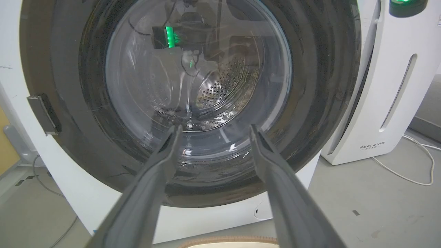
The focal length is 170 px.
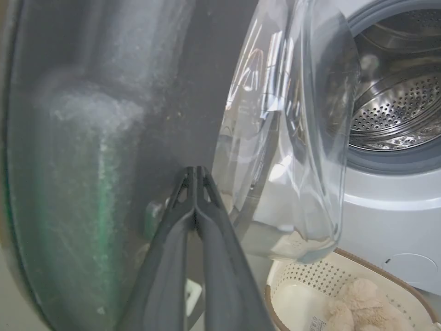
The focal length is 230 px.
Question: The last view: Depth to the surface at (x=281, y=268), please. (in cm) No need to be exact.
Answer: Approx. 51 centimeters

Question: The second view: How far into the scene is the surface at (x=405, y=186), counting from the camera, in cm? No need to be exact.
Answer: Approx. 50 centimeters

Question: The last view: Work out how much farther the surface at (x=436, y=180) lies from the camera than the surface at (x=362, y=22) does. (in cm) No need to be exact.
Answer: Approx. 9 centimeters

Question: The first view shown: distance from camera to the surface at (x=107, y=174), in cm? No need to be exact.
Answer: Approx. 30 centimeters

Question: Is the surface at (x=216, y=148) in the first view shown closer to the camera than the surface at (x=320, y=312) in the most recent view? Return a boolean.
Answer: True

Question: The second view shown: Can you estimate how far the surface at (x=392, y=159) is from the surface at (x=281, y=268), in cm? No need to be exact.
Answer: Approx. 33 centimeters

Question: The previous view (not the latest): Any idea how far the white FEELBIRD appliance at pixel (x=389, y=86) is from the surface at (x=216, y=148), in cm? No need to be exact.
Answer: Approx. 68 centimeters

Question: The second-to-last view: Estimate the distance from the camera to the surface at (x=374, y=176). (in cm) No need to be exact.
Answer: Approx. 71 centimeters

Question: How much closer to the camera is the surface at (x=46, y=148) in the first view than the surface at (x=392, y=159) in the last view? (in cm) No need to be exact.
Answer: 21 centimeters

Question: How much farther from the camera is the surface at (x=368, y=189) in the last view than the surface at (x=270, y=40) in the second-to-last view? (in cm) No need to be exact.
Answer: 23 centimeters

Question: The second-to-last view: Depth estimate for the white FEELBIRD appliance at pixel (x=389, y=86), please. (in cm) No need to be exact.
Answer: Approx. 58 centimeters

